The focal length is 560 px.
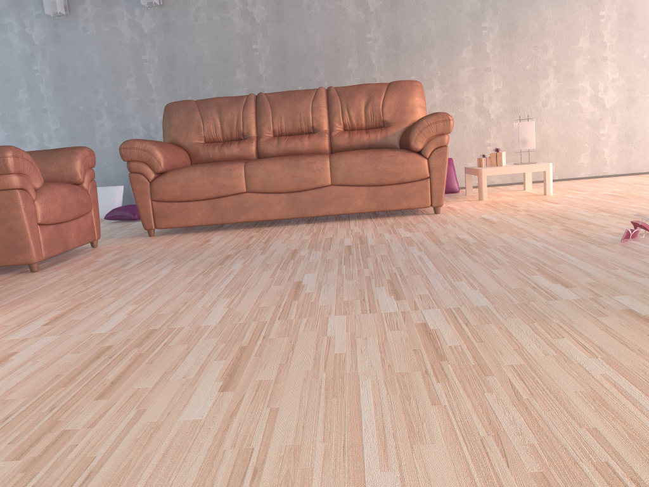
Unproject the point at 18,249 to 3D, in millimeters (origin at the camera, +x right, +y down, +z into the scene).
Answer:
(-1491, 29, 2735)

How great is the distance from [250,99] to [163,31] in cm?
151

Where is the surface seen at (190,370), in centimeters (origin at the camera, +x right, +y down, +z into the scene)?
(-31, 29, 130)

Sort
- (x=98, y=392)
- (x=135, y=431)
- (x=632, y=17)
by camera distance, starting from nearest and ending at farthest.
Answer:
1. (x=135, y=431)
2. (x=98, y=392)
3. (x=632, y=17)

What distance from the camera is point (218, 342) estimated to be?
1.49 metres

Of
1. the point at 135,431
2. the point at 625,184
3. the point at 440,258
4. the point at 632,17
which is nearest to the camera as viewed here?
the point at 135,431

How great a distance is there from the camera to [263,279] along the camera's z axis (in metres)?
2.19

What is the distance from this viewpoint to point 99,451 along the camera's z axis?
0.96 metres

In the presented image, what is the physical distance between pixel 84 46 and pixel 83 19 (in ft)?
0.78

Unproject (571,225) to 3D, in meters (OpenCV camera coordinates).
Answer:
(1.24, -0.09, 2.82)

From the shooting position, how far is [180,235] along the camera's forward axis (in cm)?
373

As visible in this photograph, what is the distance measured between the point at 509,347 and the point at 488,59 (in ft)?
14.7

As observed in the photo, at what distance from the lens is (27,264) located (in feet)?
10.0

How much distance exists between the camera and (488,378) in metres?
1.12

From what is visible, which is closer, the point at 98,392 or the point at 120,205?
the point at 98,392

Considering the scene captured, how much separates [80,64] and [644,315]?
5.32 metres

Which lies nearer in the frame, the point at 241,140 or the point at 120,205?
the point at 241,140

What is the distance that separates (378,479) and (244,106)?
3.87 m

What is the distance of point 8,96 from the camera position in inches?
212

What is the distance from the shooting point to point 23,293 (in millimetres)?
2306

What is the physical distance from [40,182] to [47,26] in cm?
318

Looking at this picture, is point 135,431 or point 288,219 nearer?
point 135,431

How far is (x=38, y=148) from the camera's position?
5.45m
